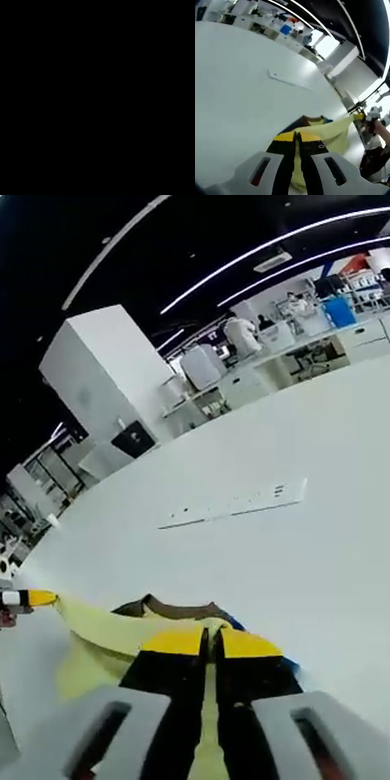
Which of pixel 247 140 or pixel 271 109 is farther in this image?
pixel 271 109

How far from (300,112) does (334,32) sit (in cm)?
541.7

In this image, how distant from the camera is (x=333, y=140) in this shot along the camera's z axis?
0.909 ft

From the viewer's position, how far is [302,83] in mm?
439

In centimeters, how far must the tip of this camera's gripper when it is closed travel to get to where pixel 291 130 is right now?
9.5

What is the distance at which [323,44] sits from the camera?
447.9cm

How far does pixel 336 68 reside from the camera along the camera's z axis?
3612 millimetres

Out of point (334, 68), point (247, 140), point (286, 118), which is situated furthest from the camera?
point (334, 68)

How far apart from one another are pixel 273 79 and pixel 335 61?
4.219 meters

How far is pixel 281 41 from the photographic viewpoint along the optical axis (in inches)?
70.61

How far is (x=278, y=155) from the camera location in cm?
6.1

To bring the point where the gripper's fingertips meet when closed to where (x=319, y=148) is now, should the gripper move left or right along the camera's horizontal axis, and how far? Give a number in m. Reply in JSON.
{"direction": "right", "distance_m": 0.023}

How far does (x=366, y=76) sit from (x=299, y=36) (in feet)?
12.542

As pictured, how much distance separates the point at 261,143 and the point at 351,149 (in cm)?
48.0

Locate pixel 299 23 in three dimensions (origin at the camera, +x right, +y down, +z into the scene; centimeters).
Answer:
(44.4, -509.6, 426.7)

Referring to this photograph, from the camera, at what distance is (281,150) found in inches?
2.82

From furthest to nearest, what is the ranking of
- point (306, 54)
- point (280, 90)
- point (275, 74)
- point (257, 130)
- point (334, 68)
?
point (334, 68)
point (306, 54)
point (275, 74)
point (280, 90)
point (257, 130)

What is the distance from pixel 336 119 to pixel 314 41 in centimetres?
599.1

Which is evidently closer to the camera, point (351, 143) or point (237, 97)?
point (237, 97)

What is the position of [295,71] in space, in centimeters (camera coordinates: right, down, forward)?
(1.5, -15.2, 48.7)

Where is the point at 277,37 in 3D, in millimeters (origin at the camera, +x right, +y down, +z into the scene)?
(-378, -1423, 1666)

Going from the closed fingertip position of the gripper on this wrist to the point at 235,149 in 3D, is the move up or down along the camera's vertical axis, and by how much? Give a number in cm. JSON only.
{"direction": "down", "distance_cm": 4.5}

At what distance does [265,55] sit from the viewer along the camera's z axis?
39.4 centimetres

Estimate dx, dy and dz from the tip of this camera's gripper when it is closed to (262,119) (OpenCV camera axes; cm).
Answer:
(-7.3, 0.3, 6.3)

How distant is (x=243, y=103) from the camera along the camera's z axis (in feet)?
0.589

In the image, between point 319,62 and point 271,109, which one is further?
point 319,62

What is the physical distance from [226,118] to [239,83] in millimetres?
107
